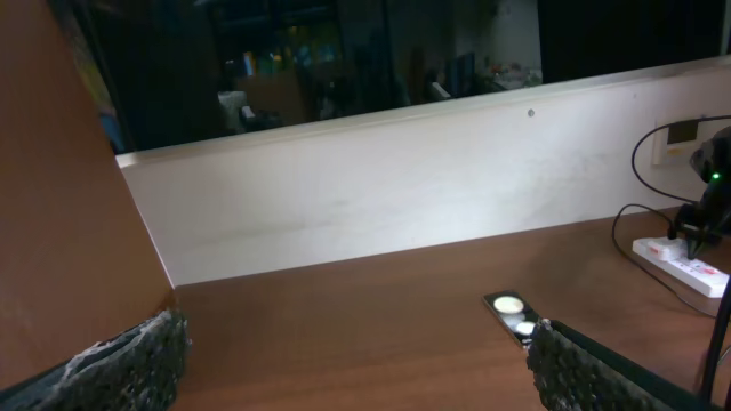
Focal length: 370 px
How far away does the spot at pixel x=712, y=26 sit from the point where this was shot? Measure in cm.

~94.5 cm

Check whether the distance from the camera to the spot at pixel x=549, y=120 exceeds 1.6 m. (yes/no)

No

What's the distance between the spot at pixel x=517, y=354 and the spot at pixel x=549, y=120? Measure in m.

~0.621 m

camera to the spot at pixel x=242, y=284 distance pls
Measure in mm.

~1002 mm

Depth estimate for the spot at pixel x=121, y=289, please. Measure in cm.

~84.7 cm

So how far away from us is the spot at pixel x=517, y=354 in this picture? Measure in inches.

~24.9 in

